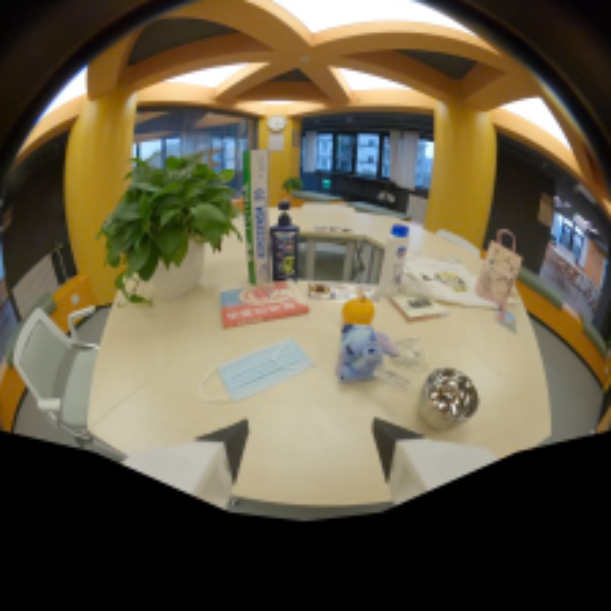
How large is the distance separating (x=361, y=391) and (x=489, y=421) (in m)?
0.274

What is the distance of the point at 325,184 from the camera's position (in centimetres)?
548.3

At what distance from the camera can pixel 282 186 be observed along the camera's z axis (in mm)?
4600

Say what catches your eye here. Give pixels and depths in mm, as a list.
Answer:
- dark bottle [285,246]: 625 mm
- tall white box [257,211]: 569 mm
- orange ball [358,312]: 505 mm
- shiny metal bowl [448,394]: 344 mm
- red booklet [263,304]: 583 mm
- white bottle [396,260]: 597 mm

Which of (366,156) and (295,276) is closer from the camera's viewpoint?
(295,276)

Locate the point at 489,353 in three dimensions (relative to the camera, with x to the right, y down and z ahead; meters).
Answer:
(0.465, 0.117, 0.459)

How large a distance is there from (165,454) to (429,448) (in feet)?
0.362

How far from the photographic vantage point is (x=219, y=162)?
3.999m

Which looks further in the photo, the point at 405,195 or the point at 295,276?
the point at 405,195

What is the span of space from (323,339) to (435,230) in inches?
105.64

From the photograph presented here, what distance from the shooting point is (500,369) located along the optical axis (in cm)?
40.9

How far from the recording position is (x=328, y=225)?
4.161 ft

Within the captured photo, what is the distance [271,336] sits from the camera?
0.504m

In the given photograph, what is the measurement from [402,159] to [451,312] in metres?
4.724

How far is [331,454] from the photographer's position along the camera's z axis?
29.5 centimetres

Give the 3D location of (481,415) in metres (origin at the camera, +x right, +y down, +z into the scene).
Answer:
(0.333, 0.206, 0.320)

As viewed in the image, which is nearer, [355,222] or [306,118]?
[355,222]

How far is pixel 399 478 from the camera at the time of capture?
0.076 meters
